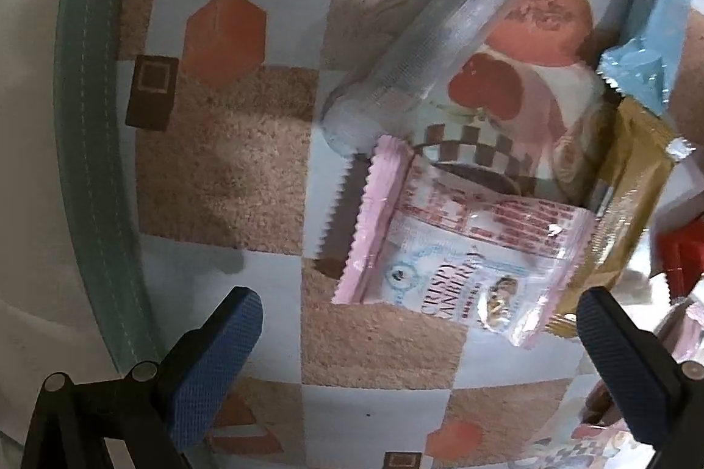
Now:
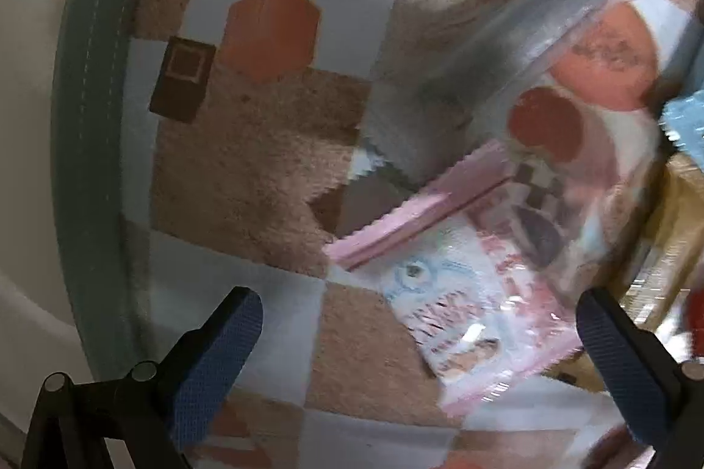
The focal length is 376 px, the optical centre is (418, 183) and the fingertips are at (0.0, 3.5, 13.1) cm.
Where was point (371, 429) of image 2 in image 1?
[367, 397]
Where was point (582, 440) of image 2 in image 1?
[576, 389]
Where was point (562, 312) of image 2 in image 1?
[532, 266]
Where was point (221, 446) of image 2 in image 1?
[229, 435]
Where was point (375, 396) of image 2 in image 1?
[365, 364]
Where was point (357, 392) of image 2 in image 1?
[347, 362]
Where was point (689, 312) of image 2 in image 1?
[660, 253]
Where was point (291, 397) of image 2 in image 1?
[289, 377]
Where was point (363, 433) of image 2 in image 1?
[361, 403]
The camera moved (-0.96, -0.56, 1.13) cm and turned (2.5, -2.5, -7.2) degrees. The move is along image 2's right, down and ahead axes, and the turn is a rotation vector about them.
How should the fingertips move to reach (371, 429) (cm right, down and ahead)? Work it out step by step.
Match in image 1: (367, 397)
Lens distortion: too large to triangulate
Estimated depth ≈ 14.6 cm
Right of the camera ≈ -2.2 cm
Down from the camera ≈ 11.3 cm
Offset = (right, down, depth) - fingertips = (-2.2, 11.3, 14.6) - (0.0, 3.5, 13.1) = (-2.2, 7.8, 1.5) cm
Is that point where the fingertips would close? no
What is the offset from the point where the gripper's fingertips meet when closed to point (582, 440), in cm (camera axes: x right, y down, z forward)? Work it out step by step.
Match in image 1: (576, 389)
Lens distortion: too large to triangulate
Estimated depth ≈ 16.1 cm
Right of the camera ≈ 9.3 cm
Down from the camera ≈ 14.6 cm
Offset = (right, down, depth) - fingertips = (9.3, 14.6, 16.1) - (0.0, 3.5, 13.1) = (9.3, 11.1, 3.0) cm
Is that point where the fingertips would close? no
